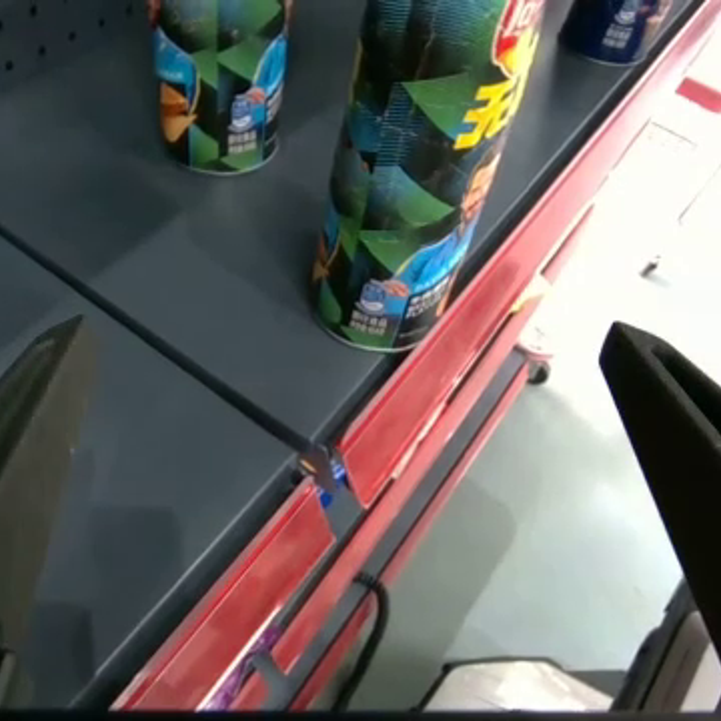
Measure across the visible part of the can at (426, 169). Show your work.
Actual size ≈ 5.9 cm
Opposite edges: (336, 151), (489, 182)
Size in pixels = sqrt((489 - 336)^2 + (182 - 151)^2) = 156 px
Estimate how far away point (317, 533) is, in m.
0.281
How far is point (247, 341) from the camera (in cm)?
30.4
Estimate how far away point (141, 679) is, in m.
0.221
